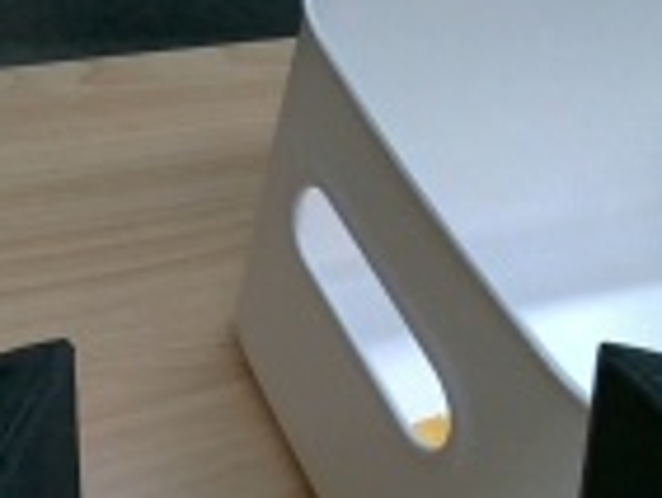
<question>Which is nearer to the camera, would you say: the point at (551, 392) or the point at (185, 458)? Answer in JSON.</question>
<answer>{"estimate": "point at (551, 392)"}</answer>
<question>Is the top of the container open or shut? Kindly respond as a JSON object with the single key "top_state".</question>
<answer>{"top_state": "open"}</answer>
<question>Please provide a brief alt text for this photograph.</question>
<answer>White bin on a wooden surface</answer>
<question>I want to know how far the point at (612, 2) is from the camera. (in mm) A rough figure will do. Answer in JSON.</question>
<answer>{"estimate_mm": 378}</answer>
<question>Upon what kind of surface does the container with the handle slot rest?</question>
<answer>A light wooden surface</answer>
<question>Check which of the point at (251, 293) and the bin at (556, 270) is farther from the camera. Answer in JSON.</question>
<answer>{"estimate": "bin at (556, 270)"}</answer>
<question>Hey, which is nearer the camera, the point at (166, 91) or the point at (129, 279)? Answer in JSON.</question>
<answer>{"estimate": "point at (129, 279)"}</answer>
